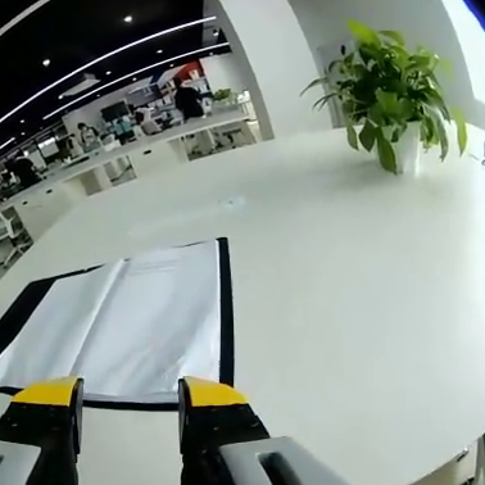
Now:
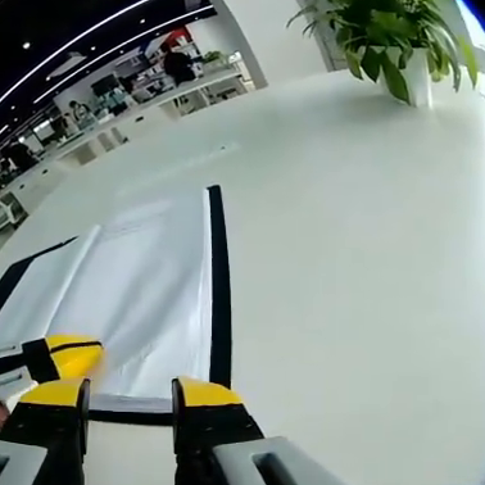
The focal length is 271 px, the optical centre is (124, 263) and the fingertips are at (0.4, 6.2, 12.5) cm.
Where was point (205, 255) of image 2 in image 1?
[215, 296]
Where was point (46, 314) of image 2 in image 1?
[79, 335]
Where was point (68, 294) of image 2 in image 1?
[97, 320]
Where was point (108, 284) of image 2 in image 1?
[135, 314]
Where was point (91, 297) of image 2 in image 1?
[121, 323]
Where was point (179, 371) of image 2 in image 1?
[187, 375]
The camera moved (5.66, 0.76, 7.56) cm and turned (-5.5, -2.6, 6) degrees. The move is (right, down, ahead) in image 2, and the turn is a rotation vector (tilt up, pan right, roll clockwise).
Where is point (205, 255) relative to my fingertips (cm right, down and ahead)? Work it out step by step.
In image 1: (215, 296)
Lens distortion: too large to triangulate
Estimated depth ≈ 25.6 cm
Right of the camera ≈ 8.0 cm
Down from the camera ≈ -0.8 cm
From the fingertips = (right, down, depth) − fingertips = (8.0, -0.8, 25.6) − (0.4, 6.2, 12.5) = (7.6, -7.0, 13.1) cm
Between the fingers? no
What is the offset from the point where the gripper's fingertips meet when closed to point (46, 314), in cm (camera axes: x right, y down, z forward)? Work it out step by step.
In image 1: (79, 335)
Lens distortion: small
Without the rotation = (79, 335) rotated by (5.5, 2.6, -6) degrees = (99, 311)
Shift in x = 99 − 46 = 53 px
Pixels from centre = 99 − 124 = -25 px
Depth = (focal length × move right − pixels from centre × move ahead) ÷ shift = (271 × 5.66 − (-25) × 7.56) ÷ 53 = (1533.86 − (-189)) ÷ 53 = 1722.86 ÷ 53 = 32.5 cm
Right of the camera ≈ -9.7 cm
Down from the camera ≈ 6.4 cm
From the fingertips = (right, down, depth) − fingertips = (-9.7, 6.4, 32.5) − (0.4, 6.2, 12.5) = (-10.1, 0.2, 20.0) cm
Between the fingers? no
